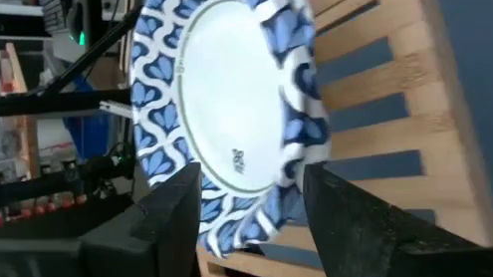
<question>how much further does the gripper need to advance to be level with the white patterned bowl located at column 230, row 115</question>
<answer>Approximately 4.1in.</answer>
